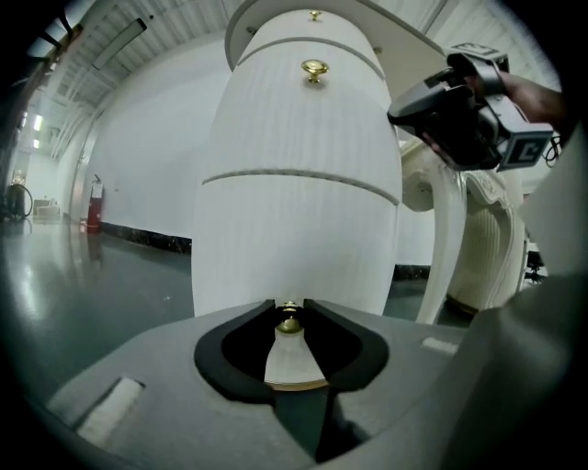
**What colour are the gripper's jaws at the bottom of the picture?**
The gripper's jaws are black.

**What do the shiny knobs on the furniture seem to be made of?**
Brass or gold-coloured metal

**camera to the spot at <380, 307> longer than camera to the lowest brass knob located at <289, 321>?**
yes

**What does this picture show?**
A gripper with its jaws around a knob on a piece of white furniture with drawers, in a large room with a smooth floor, while another handheld device is visible at the upper right.

